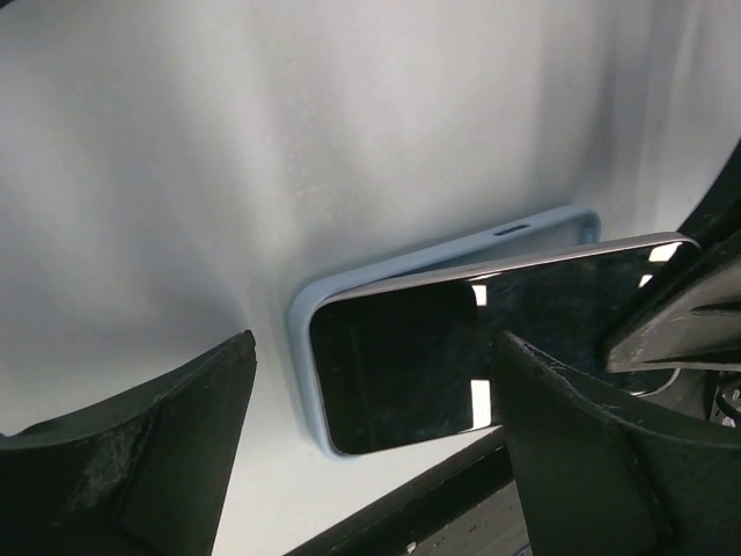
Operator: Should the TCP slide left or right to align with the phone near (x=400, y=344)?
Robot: right
